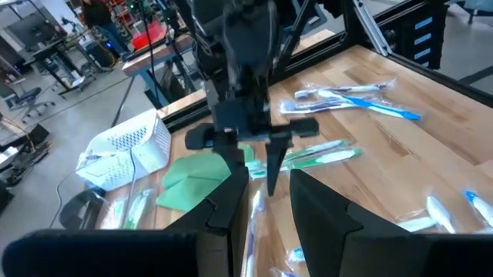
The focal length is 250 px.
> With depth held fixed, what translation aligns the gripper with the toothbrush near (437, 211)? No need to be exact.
Right 20 cm and down 11 cm
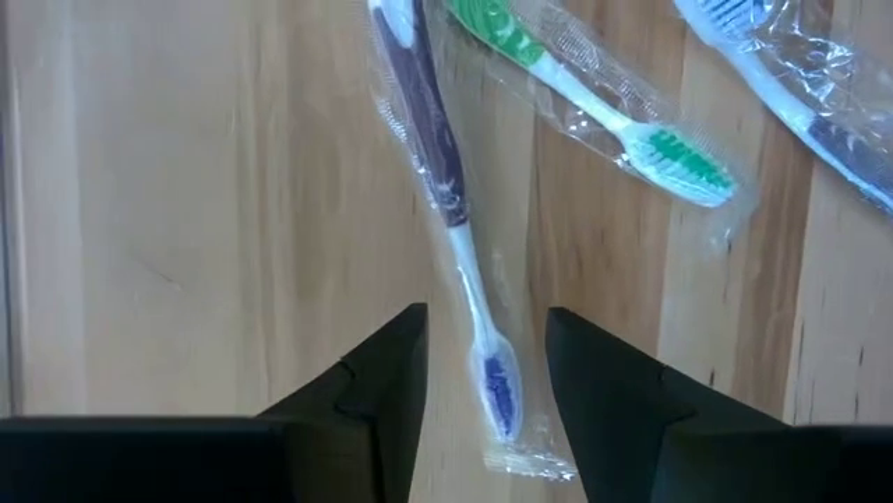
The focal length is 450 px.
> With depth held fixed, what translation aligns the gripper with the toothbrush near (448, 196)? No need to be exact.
Left 1 cm and up 3 cm
